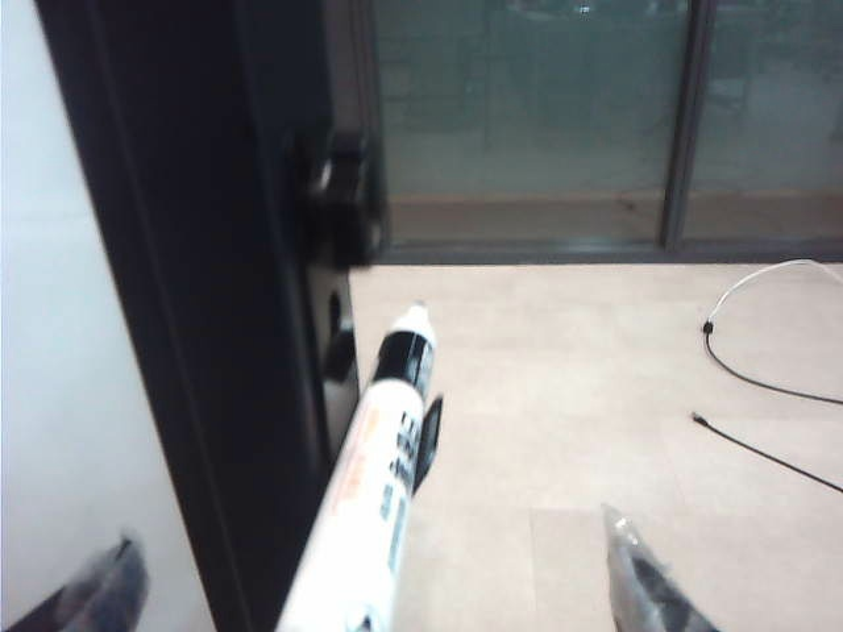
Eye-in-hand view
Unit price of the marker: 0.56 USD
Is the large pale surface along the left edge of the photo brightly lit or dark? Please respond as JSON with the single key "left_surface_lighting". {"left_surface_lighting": "bright"}
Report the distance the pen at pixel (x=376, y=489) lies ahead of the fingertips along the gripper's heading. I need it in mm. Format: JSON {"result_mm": 10}
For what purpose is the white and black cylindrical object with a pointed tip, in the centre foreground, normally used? It is a marker pen, which is normally used for writing or drawing.
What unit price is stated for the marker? 0.56 USD
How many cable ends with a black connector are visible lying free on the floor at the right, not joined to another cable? There is one such free cable end.
